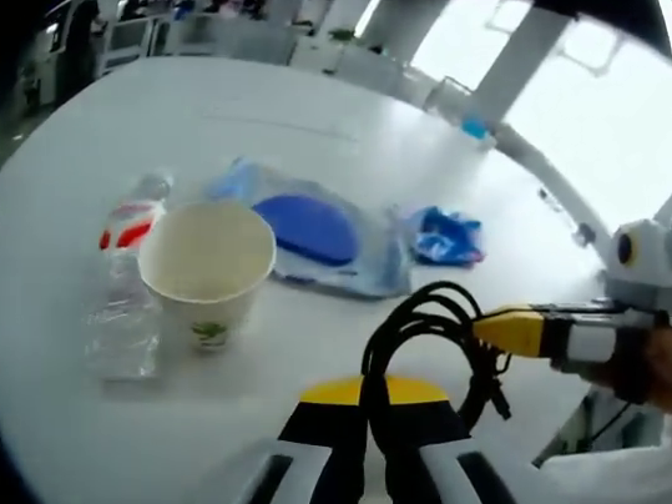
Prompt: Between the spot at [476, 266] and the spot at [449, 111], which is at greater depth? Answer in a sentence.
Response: Comparing the spot at [449, 111] and the spot at [476, 266], the more distant object is the spot at [449, 111].

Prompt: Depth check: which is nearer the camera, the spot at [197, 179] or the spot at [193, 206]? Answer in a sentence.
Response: Between the spot at [197, 179] and the spot at [193, 206], the one more in the foreground is the spot at [193, 206].

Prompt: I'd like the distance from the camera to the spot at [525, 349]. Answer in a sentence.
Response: The spot at [525, 349] has a depth from the camera of 12.0 centimetres.

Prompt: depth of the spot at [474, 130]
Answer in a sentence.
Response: By my estimate, the spot at [474, 130] is 147.3 centimetres from the camera.

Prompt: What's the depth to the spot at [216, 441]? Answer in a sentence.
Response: The distance from the camera to the spot at [216, 441] is 12.1 centimetres.

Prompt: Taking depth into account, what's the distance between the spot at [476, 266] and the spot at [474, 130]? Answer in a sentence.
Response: The distance from the spot at [476, 266] to the spot at [474, 130] is 158.5 centimetres.

